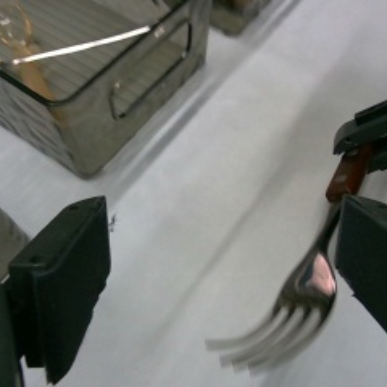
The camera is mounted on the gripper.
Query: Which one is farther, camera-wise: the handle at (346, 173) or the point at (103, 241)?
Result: The more distant is the handle at (346, 173).
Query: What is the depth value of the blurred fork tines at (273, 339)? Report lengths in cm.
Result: That's 19.6 cm.
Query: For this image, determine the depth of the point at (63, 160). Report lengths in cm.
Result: Somewhere near 23.0 cm.
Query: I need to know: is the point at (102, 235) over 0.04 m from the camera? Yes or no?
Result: yes
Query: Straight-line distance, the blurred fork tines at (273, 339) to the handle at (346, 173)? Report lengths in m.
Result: 0.102 m
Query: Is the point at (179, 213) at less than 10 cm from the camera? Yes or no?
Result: no
